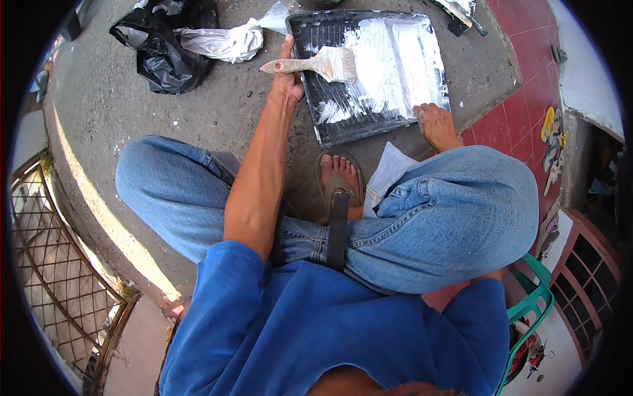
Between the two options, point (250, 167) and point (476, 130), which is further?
point (476, 130)

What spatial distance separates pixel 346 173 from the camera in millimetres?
497

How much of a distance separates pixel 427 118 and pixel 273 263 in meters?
0.37

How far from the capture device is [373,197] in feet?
0.91

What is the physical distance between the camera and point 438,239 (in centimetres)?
15.7

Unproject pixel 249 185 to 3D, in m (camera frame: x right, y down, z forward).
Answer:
(-0.095, -0.018, 0.253)

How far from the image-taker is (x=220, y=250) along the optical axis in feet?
0.68

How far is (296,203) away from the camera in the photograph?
55.9 centimetres

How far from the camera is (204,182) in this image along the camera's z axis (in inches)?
8.85

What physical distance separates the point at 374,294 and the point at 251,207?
7.81 inches

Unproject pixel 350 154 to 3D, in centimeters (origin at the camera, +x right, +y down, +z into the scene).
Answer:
(7.2, -11.2, 50.2)

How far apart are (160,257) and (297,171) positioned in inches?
26.66

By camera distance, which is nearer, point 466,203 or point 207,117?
point 466,203

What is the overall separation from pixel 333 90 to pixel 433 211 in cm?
31.1

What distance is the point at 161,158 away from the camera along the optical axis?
17.9cm

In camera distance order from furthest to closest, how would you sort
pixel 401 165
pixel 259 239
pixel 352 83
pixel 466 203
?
pixel 352 83 → pixel 401 165 → pixel 259 239 → pixel 466 203

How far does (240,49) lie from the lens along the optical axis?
1.086 feet

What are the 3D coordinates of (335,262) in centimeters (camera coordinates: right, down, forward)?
(1.8, 8.5, 26.2)

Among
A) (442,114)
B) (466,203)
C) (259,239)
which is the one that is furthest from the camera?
(442,114)

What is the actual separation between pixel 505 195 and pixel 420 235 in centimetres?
9.0

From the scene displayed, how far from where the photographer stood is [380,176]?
11.77 inches

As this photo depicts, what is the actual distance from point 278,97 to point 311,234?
0.777 feet

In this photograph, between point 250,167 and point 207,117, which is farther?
point 207,117
